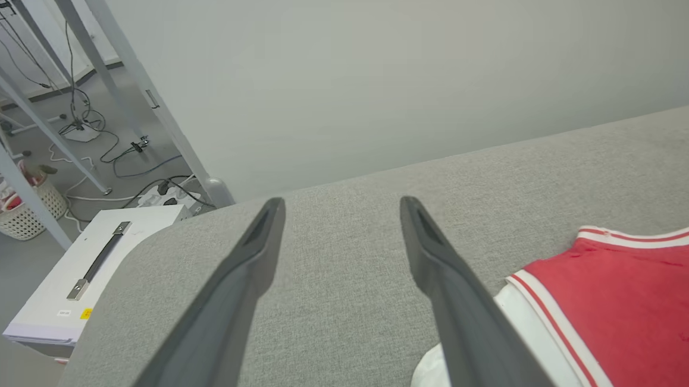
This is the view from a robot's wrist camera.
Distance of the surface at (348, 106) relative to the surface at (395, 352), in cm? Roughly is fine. ~42 centimetres
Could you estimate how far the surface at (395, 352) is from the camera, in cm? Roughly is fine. ~22 centimetres
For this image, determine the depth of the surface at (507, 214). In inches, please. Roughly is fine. ~12 inches
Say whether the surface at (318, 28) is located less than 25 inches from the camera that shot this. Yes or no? yes
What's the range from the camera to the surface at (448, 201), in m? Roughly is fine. ~0.32 metres
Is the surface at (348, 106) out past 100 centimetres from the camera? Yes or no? no
